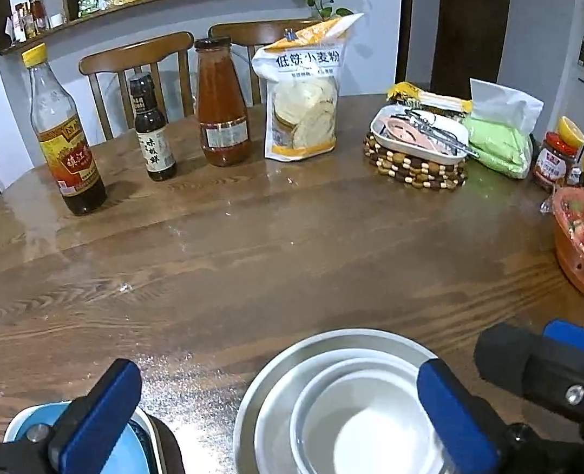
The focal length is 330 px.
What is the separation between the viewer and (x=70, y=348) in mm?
247

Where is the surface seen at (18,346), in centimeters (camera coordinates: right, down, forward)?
(-28.5, 10.6, 24.3)

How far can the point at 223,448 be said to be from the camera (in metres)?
0.193

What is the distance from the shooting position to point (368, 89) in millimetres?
1553

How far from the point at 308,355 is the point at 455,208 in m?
0.308

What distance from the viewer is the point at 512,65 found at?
6.728 feet

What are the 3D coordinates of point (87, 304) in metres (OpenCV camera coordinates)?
(-0.207, 0.065, 0.286)

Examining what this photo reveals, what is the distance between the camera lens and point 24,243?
36.0cm

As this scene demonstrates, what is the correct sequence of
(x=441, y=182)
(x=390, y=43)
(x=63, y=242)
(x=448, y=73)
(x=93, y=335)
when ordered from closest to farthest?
(x=93, y=335) < (x=63, y=242) < (x=441, y=182) < (x=390, y=43) < (x=448, y=73)

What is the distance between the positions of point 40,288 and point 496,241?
54.4cm

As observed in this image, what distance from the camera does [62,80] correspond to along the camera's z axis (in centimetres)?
102.7

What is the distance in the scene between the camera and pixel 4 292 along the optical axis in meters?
0.296

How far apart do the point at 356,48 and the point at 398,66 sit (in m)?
1.939

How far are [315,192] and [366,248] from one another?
0.111 metres

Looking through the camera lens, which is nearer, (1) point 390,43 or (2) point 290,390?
(2) point 290,390

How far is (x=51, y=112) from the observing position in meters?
0.301

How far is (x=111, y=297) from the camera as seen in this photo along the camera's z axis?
29.3 cm

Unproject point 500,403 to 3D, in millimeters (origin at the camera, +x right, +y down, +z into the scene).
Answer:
(173, 131, 206)

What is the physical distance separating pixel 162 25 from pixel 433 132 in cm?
116.2

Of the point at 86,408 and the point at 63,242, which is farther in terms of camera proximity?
the point at 63,242

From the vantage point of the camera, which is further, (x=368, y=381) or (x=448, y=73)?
(x=448, y=73)

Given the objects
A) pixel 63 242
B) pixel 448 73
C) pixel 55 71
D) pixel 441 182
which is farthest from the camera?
pixel 448 73

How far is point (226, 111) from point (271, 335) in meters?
0.296
